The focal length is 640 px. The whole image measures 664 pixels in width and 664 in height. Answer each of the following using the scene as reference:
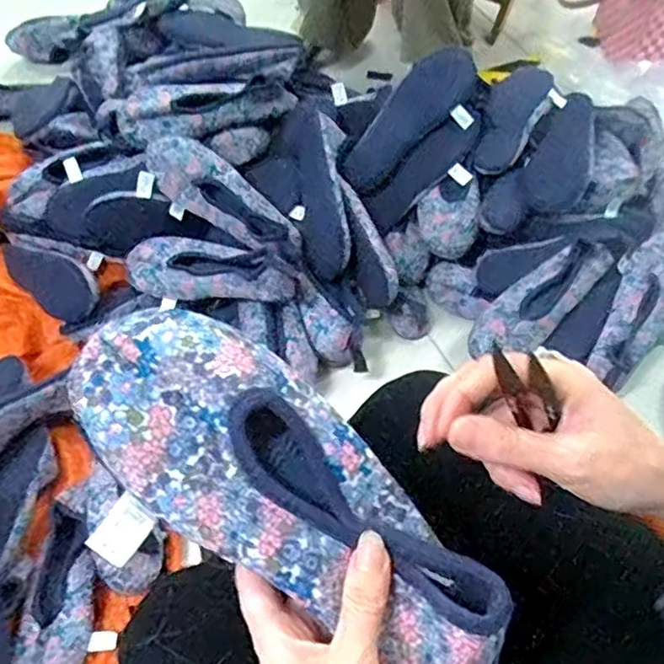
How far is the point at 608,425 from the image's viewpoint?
30.4 centimetres

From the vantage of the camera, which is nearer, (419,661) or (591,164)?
(419,661)

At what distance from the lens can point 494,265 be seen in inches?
39.24

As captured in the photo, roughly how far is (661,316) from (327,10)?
93.0 centimetres

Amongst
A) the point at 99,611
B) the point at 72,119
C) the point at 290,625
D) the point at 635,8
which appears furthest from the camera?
the point at 635,8

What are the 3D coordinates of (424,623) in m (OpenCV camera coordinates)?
(0.045, 0.141, 0.309)

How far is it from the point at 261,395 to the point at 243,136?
31.87 inches

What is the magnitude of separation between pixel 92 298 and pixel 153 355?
67.8 cm

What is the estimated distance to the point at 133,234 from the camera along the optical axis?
1.01 metres

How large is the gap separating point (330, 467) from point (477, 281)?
742 millimetres

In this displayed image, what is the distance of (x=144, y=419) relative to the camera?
307mm

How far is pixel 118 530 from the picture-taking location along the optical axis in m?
0.30

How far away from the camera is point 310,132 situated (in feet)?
3.30

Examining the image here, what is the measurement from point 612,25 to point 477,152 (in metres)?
0.76

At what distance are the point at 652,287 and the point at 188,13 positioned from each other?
1.00 meters

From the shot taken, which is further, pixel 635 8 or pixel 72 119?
pixel 635 8

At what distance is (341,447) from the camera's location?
32.4cm

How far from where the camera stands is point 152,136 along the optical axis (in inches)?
37.74

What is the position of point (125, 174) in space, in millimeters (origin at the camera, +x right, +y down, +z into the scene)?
(-323, -248, 997)

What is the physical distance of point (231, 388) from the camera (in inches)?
11.66

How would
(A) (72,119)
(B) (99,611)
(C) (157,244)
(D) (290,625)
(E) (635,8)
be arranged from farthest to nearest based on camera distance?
1. (E) (635,8)
2. (A) (72,119)
3. (C) (157,244)
4. (B) (99,611)
5. (D) (290,625)

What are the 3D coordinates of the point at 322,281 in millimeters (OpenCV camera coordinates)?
(-15, -78, 993)

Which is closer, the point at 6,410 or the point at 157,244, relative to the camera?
the point at 6,410
